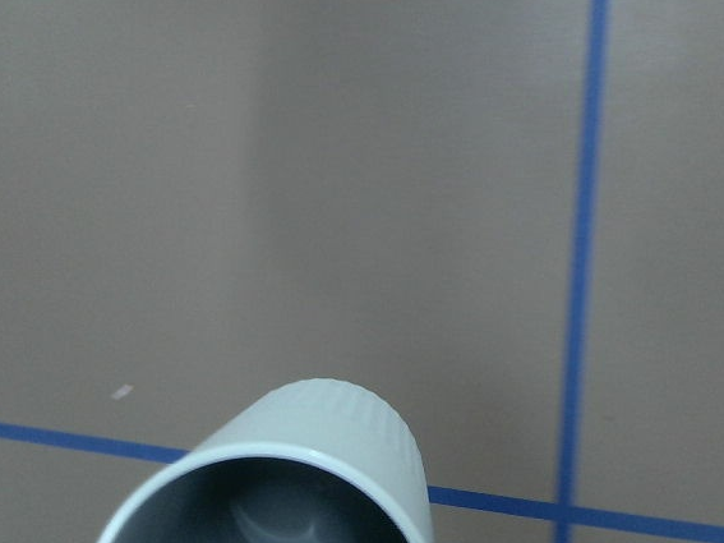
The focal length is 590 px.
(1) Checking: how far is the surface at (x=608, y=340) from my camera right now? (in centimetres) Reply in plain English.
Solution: The camera sees the surface at (x=608, y=340) at a depth of 32.5 centimetres.
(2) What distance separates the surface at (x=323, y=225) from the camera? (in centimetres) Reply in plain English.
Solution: By my estimate, the surface at (x=323, y=225) is 35.6 centimetres from the camera.
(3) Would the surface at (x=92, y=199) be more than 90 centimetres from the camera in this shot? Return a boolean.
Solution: False
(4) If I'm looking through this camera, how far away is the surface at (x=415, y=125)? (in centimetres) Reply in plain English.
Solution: The surface at (x=415, y=125) lies at roughly 34.4 centimetres from the camera.
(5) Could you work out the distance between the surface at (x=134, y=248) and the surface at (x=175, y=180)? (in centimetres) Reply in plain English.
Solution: The estimated distance from the surface at (x=175, y=180) to the surface at (x=134, y=248) is 5.1 centimetres.
